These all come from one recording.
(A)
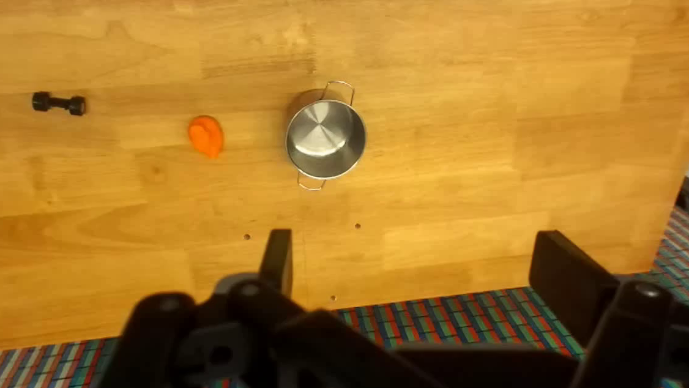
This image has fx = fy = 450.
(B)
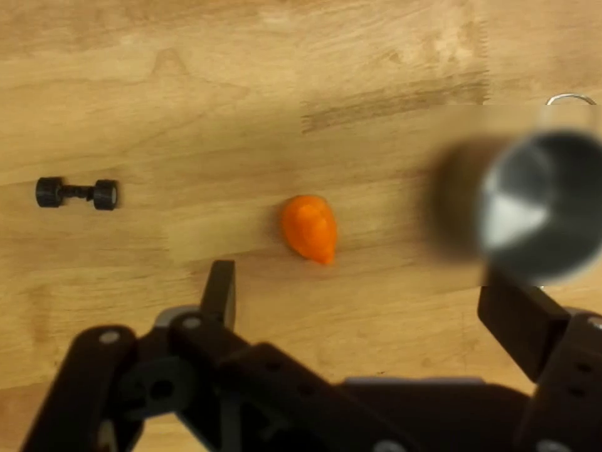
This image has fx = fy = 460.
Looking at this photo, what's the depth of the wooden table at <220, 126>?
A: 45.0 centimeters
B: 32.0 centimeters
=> B
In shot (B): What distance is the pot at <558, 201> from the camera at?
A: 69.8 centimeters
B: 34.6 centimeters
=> B
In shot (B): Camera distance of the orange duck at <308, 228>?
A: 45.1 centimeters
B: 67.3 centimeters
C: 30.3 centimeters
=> C
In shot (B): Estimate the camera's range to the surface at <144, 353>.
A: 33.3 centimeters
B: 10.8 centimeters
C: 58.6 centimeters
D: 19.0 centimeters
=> B
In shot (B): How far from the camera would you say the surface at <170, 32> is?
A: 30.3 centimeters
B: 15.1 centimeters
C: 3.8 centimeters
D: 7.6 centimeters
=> A
